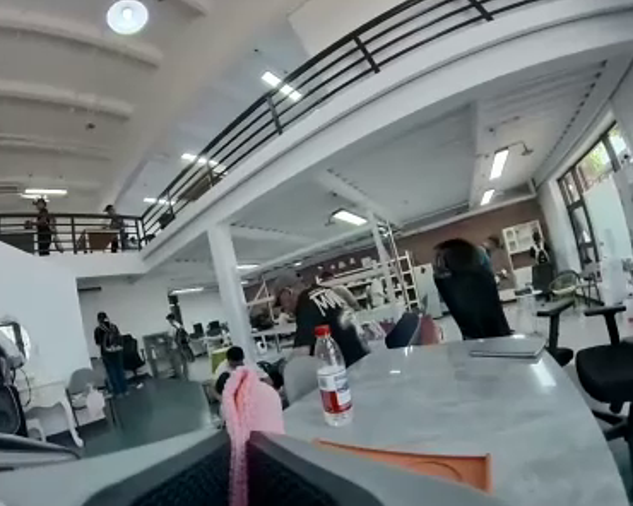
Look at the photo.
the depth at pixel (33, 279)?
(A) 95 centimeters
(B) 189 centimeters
(B) 189 centimeters
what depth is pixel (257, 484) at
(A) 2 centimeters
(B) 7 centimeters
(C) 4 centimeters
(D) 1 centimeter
(B) 7 centimeters
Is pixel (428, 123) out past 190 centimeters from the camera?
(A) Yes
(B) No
(A) Yes
